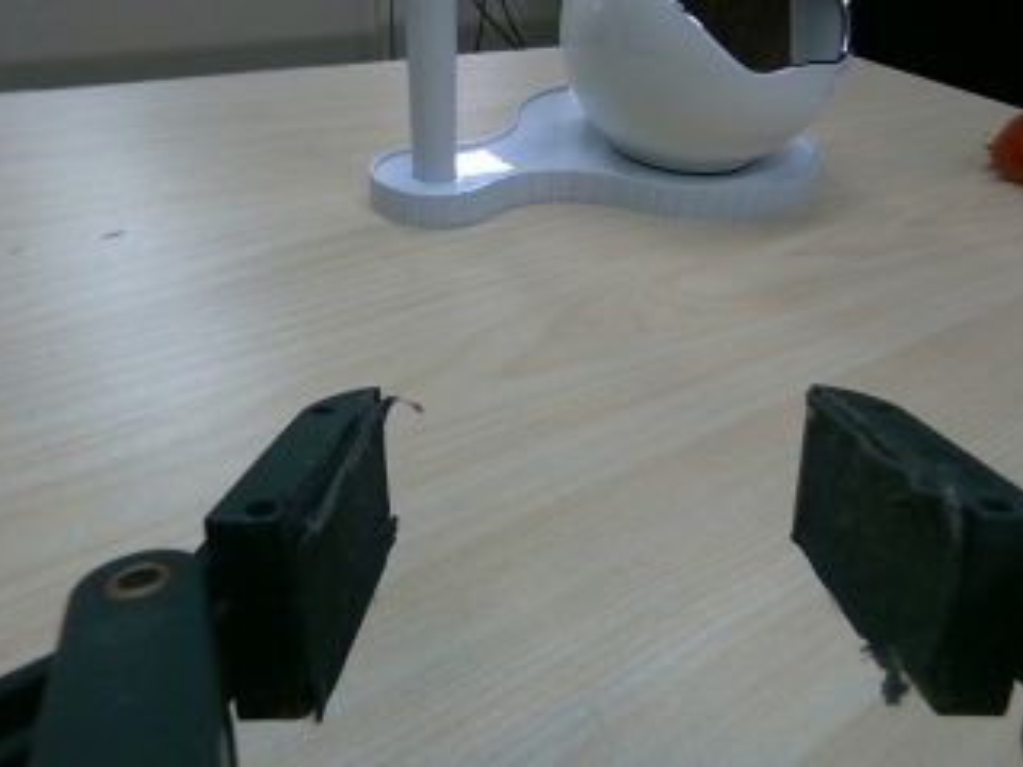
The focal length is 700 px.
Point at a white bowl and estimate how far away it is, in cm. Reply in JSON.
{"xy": [692, 113], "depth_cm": 29.9}
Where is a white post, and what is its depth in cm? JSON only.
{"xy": [429, 36], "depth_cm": 27.4}
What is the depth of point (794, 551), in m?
0.180
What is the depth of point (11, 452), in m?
0.183
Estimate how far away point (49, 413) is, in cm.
19.5
